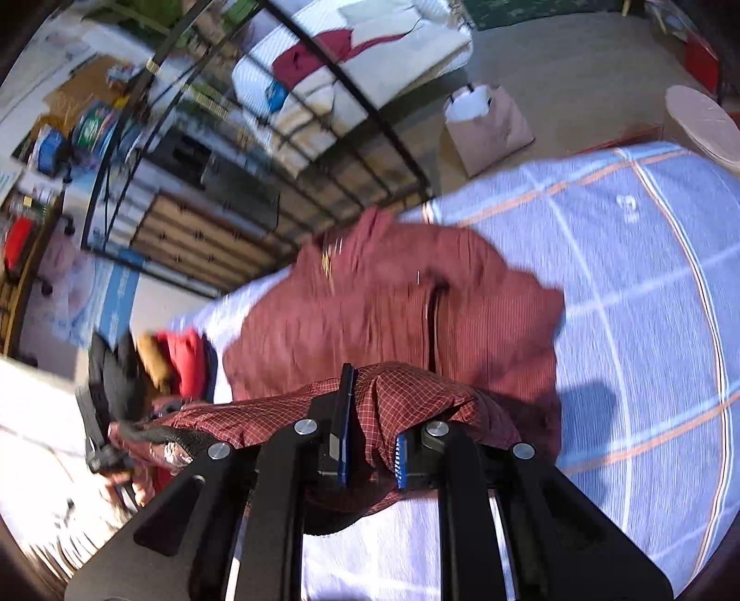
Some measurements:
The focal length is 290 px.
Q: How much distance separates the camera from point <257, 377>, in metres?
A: 0.412 m or so.
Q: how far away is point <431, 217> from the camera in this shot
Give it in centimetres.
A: Around 38.5 cm.
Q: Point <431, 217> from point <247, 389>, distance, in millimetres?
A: About 402 mm, straight-line.
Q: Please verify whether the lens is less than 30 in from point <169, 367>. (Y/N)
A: Y
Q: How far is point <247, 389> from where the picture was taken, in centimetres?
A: It's about 43.6 cm away.
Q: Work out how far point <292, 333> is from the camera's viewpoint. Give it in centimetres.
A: It's about 38.8 cm away.
